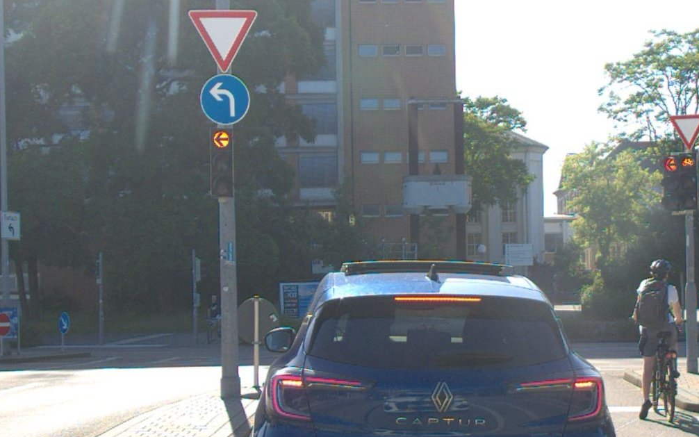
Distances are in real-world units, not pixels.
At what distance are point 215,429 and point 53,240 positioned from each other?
43267mm

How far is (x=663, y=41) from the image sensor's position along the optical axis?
2617 inches

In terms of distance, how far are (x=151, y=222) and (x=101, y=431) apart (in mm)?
40448

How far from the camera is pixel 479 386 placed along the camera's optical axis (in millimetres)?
4794

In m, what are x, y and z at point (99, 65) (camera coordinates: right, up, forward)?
(-11.05, 6.45, 51.15)

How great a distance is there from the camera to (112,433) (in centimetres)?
1050

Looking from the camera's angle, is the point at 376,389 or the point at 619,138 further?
the point at 619,138

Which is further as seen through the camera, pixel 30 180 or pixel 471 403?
pixel 30 180

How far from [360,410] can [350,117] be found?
2977 inches

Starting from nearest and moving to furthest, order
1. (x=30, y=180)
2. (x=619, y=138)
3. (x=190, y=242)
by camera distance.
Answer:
1. (x=30, y=180)
2. (x=190, y=242)
3. (x=619, y=138)

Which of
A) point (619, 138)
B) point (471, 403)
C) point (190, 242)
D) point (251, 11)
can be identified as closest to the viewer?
point (471, 403)

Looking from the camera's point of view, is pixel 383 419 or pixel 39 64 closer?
pixel 383 419

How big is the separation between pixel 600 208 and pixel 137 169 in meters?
35.2

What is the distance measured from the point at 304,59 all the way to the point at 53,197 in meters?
14.3

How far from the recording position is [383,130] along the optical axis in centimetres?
7997

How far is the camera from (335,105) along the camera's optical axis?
264 ft

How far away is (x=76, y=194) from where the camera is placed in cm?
5015

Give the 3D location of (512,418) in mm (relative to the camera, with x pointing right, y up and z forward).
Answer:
(703, -823, 4782)

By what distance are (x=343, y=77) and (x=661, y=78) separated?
72.7 ft

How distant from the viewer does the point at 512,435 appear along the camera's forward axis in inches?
190

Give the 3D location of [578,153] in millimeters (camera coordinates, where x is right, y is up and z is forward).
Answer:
(16013, 4317, 77917)

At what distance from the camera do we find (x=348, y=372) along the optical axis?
4915 millimetres

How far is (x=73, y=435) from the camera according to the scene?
37.4ft
